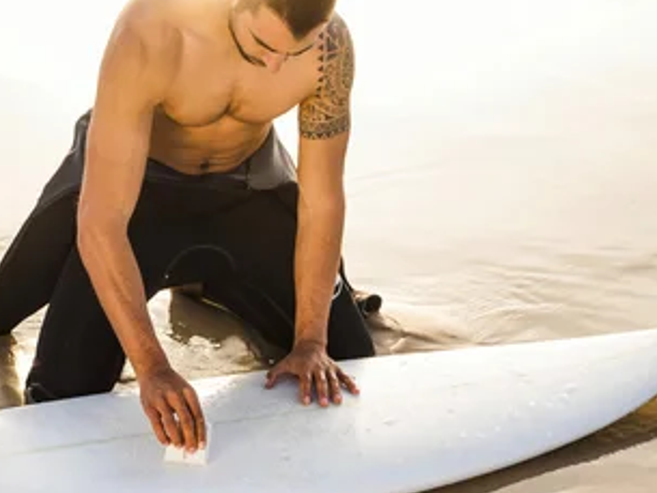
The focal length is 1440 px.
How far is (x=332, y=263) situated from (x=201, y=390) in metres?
0.41

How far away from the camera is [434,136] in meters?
5.08

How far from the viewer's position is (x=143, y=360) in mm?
2876

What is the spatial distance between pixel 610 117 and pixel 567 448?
2.28 metres

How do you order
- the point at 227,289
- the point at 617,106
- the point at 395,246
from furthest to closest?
the point at 617,106 → the point at 395,246 → the point at 227,289

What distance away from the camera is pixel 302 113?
3.16m

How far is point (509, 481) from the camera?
3.05 meters

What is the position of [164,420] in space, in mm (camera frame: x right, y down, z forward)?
(-325, 346, 2835)

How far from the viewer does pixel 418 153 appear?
494 cm

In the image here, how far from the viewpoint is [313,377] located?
3.16m

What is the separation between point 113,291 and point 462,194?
1.93 meters

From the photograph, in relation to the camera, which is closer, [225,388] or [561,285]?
[225,388]

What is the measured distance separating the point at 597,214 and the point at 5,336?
1865 millimetres

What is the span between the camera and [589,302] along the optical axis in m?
3.93

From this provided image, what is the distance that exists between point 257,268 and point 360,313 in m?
0.41

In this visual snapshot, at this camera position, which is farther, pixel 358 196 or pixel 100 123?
pixel 358 196

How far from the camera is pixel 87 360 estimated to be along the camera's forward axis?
3.22 meters

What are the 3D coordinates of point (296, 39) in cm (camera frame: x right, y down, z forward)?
(-6, -38, 265)

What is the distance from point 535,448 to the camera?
3.07 m

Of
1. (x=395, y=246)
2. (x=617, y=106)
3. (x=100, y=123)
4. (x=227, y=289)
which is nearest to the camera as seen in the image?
(x=100, y=123)

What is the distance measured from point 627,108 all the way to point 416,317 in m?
1.81

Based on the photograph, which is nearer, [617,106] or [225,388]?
[225,388]

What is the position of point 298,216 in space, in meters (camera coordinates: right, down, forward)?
(-0.07, -0.07, 3.29)
